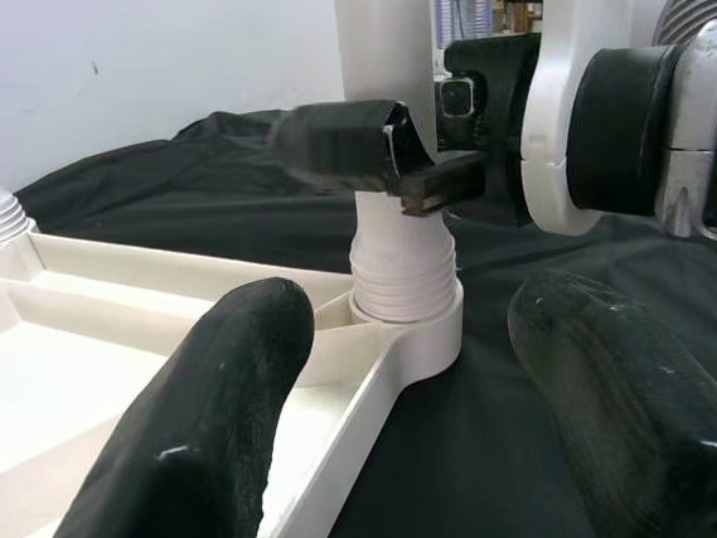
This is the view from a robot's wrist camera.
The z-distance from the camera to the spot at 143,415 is 63 mm.
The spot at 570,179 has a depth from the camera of 139 mm.
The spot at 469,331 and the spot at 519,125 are 157 mm apart.
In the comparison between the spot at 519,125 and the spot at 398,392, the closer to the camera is the spot at 519,125.
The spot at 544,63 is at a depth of 135 mm.
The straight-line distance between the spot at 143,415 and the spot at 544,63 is 128 mm.
